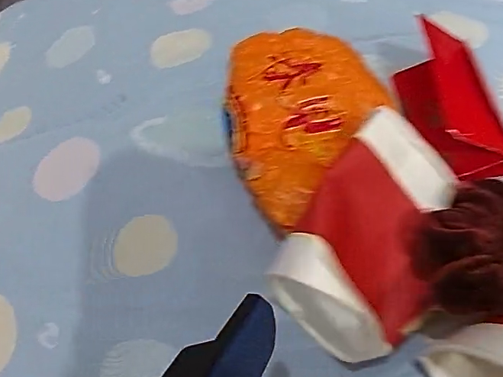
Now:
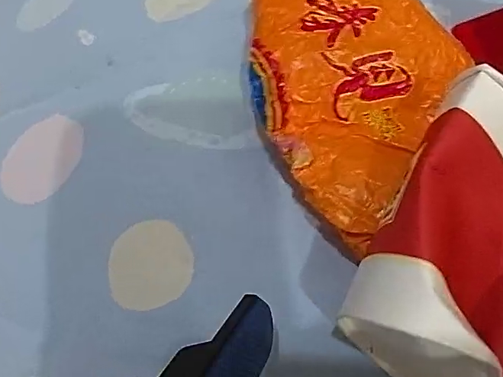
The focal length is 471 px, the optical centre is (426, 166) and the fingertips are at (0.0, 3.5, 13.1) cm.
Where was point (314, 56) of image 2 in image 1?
[271, 99]
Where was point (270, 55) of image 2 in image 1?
[239, 98]
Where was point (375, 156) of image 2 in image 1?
[308, 172]
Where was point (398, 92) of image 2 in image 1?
[334, 127]
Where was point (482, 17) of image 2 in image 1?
[414, 67]
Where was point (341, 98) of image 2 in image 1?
[289, 130]
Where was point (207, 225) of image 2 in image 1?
[188, 219]
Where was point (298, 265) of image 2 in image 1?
[250, 249]
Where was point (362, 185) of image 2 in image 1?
[296, 192]
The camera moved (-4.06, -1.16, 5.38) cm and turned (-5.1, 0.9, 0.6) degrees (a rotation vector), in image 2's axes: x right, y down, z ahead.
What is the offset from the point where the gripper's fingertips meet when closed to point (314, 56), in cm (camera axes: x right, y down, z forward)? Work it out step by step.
Same point in image 1: (271, 99)
Lens distortion: too large to triangulate
Estimated depth: about 16.8 cm
Right of the camera: about -4.1 cm
Down from the camera: about -4.1 cm
From the fingertips = (right, down, depth) - fingertips = (-4.1, -4.1, 16.8) - (0.0, 3.5, 13.1) = (-4.1, -7.6, 3.7) cm
Would closing now pinch that exact spot? no
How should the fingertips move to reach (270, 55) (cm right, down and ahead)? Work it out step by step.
Same point in image 1: (239, 98)
Lens distortion: too large to triangulate
Estimated depth: about 16.7 cm
Right of the camera: about -5.9 cm
Down from the camera: about -4.2 cm
From the fingertips = (right, down, depth) - fingertips = (-5.9, -4.2, 16.7) - (0.0, 3.5, 13.1) = (-5.9, -7.7, 3.6) cm
Would closing now pinch that exact spot? no
